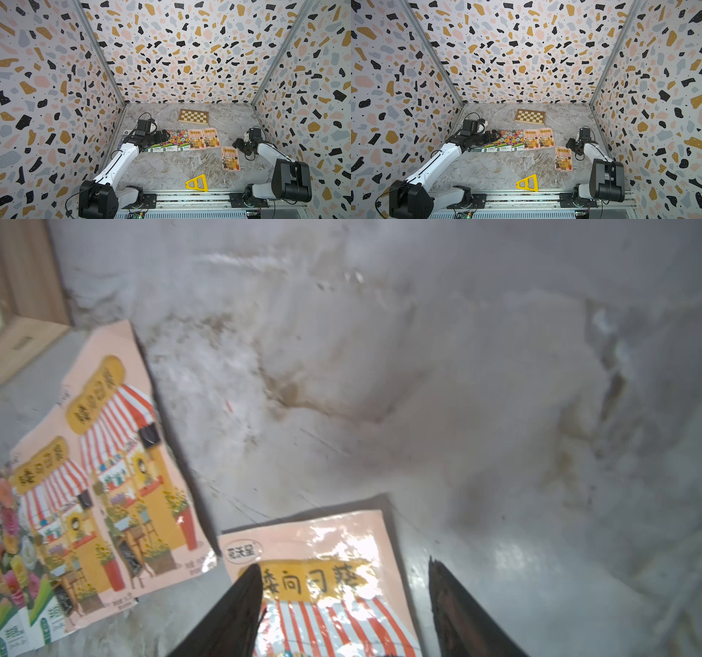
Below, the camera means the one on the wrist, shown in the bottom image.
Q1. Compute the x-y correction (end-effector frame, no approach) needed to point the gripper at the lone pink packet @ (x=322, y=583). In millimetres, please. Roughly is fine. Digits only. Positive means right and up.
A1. -14, -41

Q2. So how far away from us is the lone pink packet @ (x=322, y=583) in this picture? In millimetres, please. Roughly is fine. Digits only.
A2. 136

